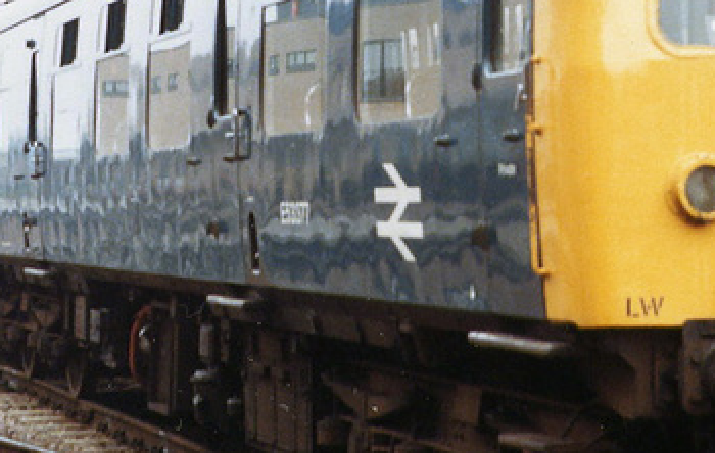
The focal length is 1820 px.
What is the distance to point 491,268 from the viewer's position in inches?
238

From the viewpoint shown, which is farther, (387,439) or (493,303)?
(387,439)

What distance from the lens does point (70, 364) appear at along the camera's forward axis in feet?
48.7

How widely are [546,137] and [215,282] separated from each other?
13.5ft

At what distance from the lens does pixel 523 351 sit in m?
5.83

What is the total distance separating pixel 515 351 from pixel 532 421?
2.08ft

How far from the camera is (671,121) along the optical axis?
5.46 m

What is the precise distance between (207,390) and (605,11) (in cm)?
564

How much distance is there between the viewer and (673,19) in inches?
218

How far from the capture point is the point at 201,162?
371 inches

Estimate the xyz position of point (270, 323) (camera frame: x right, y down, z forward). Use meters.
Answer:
(-0.42, 0.47, 8.90)

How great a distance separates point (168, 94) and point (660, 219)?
17.0ft

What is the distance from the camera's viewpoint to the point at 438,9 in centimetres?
657

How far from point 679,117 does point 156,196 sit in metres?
5.30

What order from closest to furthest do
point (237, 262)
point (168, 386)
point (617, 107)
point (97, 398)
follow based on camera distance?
point (617, 107), point (237, 262), point (168, 386), point (97, 398)

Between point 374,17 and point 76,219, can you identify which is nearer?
point 374,17

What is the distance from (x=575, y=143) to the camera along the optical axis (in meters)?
5.41

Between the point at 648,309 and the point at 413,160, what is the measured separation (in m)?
1.56

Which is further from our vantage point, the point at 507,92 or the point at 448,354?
the point at 448,354

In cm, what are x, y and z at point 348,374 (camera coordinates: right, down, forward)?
(-4, 69, 853)

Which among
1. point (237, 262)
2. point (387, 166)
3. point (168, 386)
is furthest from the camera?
point (168, 386)

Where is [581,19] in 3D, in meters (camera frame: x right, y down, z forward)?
(0.67, -0.62, 5.45)

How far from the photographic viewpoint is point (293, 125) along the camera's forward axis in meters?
8.06
